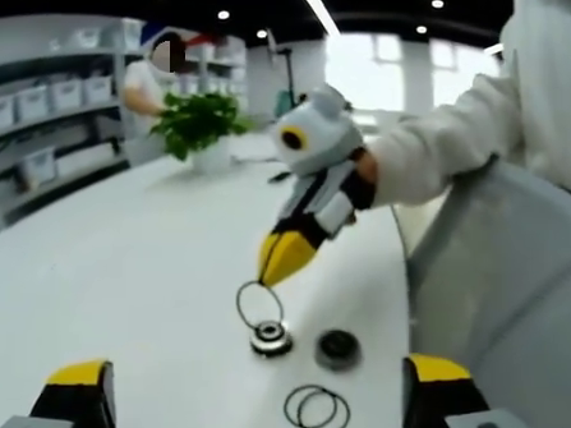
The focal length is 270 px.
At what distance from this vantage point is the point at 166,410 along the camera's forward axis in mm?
171

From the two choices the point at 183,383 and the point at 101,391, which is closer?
the point at 101,391

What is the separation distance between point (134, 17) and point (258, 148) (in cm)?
299.7

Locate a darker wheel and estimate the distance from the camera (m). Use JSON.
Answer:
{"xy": [337, 349], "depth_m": 0.222}

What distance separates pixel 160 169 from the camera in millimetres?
1117

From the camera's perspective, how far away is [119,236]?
1.616 feet

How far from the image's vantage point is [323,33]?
4.46 meters

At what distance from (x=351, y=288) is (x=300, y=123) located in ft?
0.69

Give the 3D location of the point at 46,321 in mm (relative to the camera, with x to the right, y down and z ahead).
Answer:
(-331, 145, 247)

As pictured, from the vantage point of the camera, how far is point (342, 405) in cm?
18.3

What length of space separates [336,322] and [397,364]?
0.279 ft

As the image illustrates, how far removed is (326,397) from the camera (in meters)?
0.19

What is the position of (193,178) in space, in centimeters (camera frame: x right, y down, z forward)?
(-31.4, -12.7, 89.5)

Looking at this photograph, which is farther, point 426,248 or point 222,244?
point 222,244

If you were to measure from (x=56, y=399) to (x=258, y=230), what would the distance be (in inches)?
17.58

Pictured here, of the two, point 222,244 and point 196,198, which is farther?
point 196,198

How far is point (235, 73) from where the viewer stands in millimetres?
4140

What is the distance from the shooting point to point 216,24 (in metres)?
3.77
